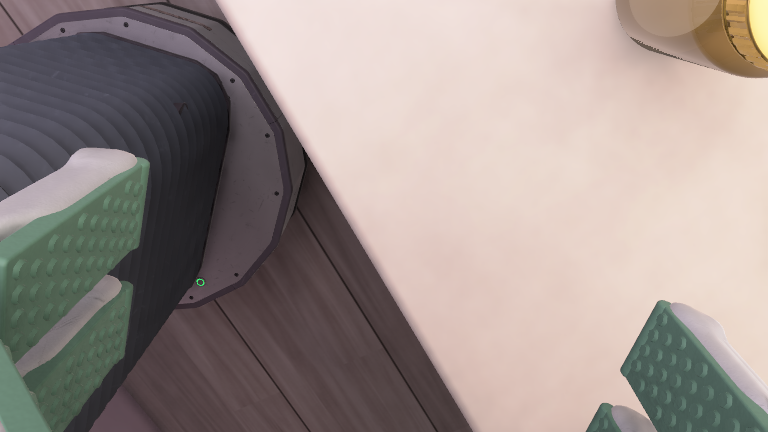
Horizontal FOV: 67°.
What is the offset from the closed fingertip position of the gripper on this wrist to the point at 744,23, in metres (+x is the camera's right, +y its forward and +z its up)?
(0.133, 0.080, 0.096)

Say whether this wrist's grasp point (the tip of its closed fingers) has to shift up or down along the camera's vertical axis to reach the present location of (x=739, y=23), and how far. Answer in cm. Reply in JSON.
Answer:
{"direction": "up", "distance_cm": 9.7}

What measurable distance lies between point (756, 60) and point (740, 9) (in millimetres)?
22

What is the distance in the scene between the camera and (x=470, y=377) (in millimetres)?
431

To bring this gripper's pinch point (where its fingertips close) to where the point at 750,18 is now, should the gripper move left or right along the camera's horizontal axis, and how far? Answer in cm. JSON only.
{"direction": "right", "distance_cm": 13.3}

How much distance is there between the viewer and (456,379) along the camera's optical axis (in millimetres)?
432

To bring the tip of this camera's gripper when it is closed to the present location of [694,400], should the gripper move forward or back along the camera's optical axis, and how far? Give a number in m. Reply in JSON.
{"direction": "back", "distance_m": 0.024}

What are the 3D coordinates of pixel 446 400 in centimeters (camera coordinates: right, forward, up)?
(16.9, 157.4, -49.9)

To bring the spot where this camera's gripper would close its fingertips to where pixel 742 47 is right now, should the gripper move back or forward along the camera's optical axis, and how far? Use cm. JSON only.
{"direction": "forward", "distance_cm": 9.0}

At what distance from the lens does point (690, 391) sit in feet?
0.36

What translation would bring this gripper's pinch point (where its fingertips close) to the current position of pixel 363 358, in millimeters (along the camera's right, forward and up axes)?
(-54, 1399, -350)

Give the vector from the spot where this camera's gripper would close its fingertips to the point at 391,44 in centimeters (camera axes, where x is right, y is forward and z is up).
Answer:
(0.5, 21.0, 12.7)

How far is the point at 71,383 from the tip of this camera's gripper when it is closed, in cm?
6.3

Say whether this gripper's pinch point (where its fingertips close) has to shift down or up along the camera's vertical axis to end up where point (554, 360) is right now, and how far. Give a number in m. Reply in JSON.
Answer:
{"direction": "down", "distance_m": 0.080}

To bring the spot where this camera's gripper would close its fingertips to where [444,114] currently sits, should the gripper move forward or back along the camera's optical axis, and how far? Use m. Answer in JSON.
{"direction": "forward", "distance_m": 0.224}

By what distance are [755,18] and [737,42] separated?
1.4cm

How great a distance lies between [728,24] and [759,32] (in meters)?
0.01

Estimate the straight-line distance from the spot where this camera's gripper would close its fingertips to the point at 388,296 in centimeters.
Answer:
133.8

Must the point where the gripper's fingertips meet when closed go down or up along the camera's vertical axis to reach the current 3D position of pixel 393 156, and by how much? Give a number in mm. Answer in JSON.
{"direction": "up", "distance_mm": 63}

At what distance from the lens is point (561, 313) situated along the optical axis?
40.8cm
